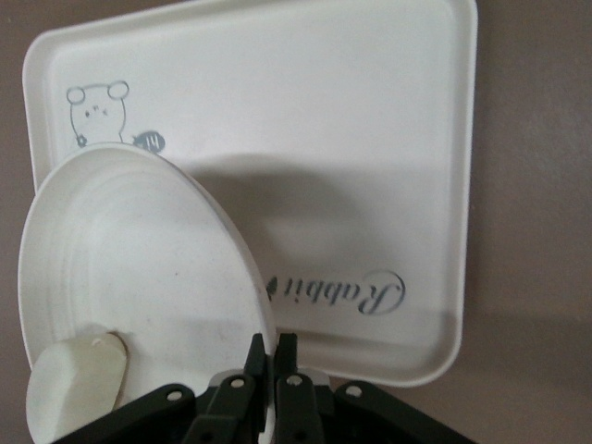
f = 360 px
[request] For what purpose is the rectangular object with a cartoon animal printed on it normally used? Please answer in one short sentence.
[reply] It is normally used for carrying or serving food and other small items.
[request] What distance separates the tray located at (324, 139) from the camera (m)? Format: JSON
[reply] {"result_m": 0.207}
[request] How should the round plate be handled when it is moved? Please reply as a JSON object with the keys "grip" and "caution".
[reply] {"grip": "Hold it firmly by the rim.", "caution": "Keep it level and move it slowly so that nothing slides off."}
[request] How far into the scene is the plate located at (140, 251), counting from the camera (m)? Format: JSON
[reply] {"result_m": 0.187}
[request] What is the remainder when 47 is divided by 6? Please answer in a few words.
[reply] The remainder is 5.
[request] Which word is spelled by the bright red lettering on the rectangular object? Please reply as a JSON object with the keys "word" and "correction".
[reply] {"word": "Rabbit", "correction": "The lettering is grey, not bright red."}
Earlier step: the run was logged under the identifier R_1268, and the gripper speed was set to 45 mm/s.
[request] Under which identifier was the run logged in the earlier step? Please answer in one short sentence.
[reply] The run was logged under the identifier R_1268.
